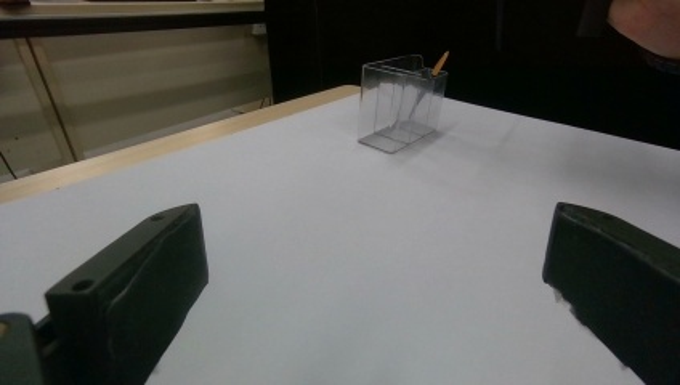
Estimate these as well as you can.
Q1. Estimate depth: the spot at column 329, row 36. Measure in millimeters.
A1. ~1394 mm.

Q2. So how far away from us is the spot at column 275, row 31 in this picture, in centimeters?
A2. ~139.0 cm.

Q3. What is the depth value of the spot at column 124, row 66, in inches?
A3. ~53.0 in.

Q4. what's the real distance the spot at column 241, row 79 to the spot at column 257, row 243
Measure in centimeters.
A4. ~169.7 cm.

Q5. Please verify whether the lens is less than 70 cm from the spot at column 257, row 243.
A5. Yep.

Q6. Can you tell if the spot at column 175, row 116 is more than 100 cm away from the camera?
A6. Yep.

